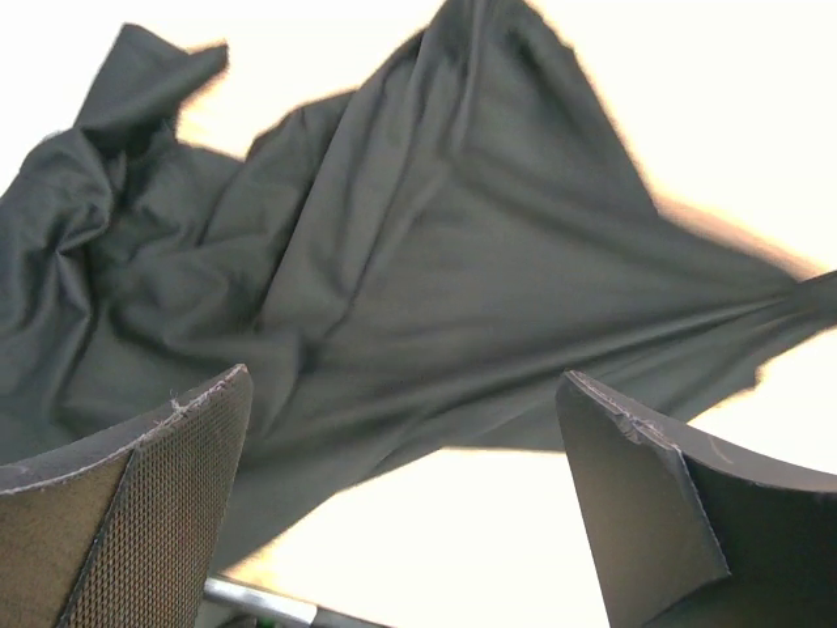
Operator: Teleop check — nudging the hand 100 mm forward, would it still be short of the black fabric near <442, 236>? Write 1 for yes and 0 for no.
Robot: 1
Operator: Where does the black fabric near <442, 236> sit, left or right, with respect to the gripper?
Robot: Right.
